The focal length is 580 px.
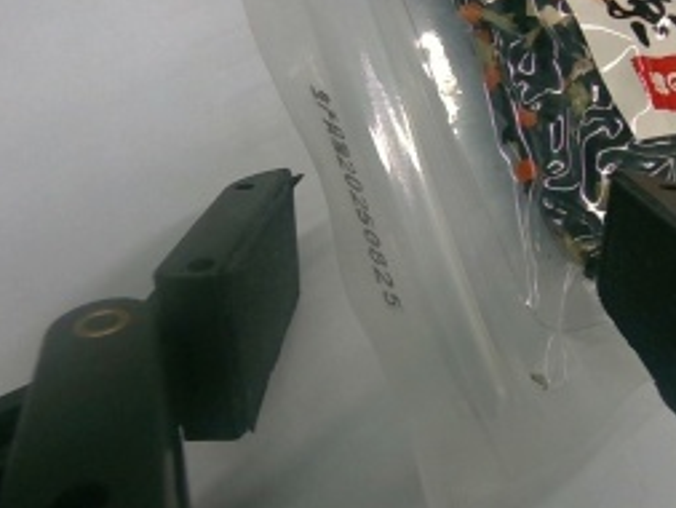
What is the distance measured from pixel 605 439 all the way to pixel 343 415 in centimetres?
5.0

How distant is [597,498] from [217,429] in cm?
6.9

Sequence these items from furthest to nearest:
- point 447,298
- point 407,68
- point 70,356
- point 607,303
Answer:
point 407,68
point 447,298
point 607,303
point 70,356

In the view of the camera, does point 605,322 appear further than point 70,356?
Yes

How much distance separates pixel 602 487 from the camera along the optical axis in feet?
0.33

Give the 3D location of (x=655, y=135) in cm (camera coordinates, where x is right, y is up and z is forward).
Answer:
(6.6, 2.5, 11.1)

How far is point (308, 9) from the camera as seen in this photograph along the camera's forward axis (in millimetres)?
134

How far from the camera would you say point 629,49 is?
0.387 feet

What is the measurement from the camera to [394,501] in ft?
0.32

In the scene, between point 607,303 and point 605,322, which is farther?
point 605,322

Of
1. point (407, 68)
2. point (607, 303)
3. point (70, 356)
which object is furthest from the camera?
point (407, 68)

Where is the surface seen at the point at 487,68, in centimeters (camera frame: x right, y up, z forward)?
(3.2, 3.9, 11.9)

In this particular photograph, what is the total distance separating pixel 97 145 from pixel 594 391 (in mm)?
105

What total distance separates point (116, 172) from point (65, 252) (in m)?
0.02

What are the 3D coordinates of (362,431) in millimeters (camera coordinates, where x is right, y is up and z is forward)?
(4, -30, 100)

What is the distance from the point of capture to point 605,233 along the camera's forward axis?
3.60 inches

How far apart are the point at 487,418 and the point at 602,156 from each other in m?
0.06

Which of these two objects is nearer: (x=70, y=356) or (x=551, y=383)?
(x=70, y=356)

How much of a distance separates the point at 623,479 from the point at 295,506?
0.195 feet

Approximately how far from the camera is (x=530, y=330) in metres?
0.11

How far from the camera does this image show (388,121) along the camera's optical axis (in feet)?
0.41

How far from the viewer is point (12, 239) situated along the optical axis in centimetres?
10.5

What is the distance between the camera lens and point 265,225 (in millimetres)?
82
